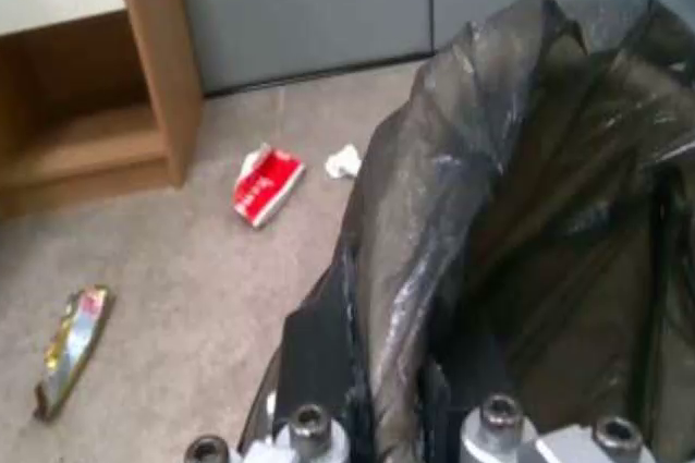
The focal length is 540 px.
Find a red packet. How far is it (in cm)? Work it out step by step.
Location: (271, 171)
Edges: (240, 215), (285, 152)
Apparent size = √((285 − 240)² + (215 − 152)²) = 77 px
Actual size ≈ 14.6 cm
Distance = focal length × actual size ÷ apparent size = 540 × 14.6 ÷ 77 = 102.4 cm
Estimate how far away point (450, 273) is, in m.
0.12
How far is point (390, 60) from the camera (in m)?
1.32
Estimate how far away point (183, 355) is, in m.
0.80
